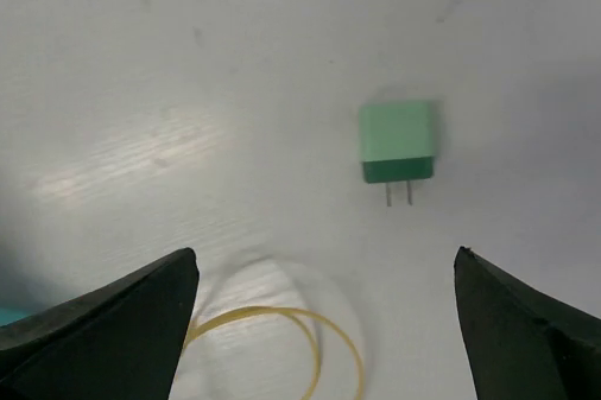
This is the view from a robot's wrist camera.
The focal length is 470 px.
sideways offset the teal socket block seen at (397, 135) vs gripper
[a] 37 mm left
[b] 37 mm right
[b]

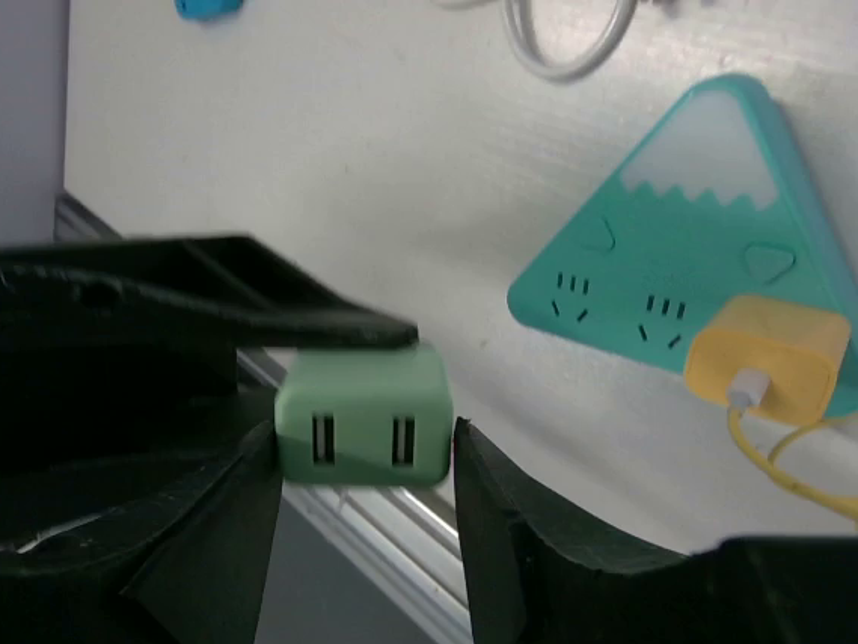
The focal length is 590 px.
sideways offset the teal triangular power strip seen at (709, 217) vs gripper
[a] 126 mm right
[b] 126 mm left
[a]

